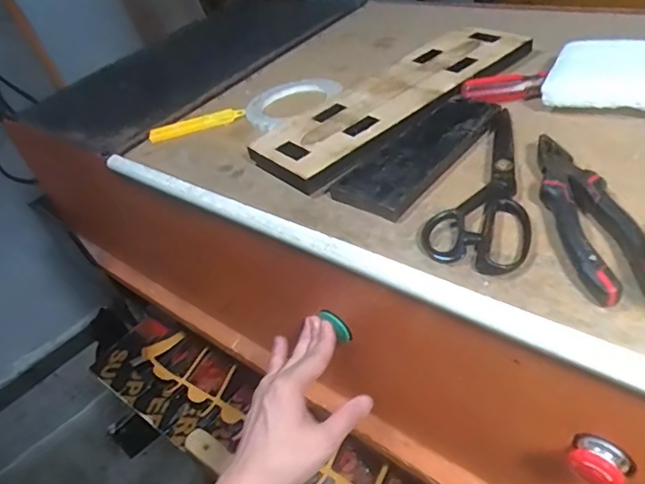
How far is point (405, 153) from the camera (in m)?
0.54
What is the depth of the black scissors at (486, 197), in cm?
48.7
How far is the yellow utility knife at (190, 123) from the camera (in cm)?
70.9
